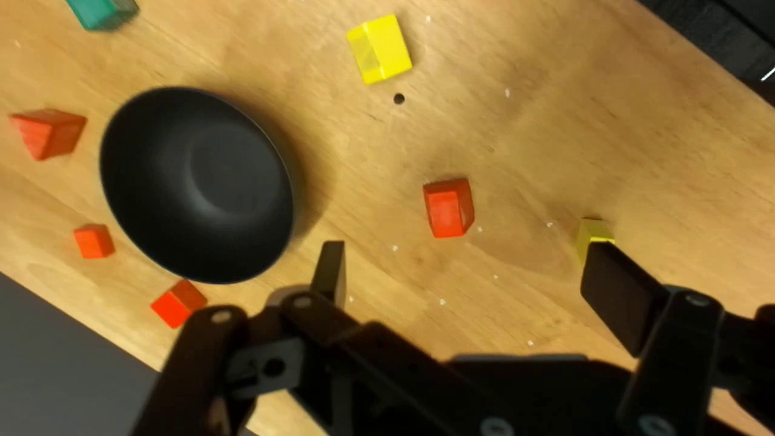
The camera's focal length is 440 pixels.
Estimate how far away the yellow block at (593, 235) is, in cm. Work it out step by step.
Real size ≈ 2.6 cm
Endpoints: (577, 243), (608, 228)
Size in pixels = √((608 - 577)² + (243 - 228)²) = 34 px
Distance from the camera = focal length × real size / size in pixels = 440 × 2.6 / 34 = 33.6 cm
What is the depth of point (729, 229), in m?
0.354
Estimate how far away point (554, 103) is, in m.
0.343
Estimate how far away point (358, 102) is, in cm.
37.2
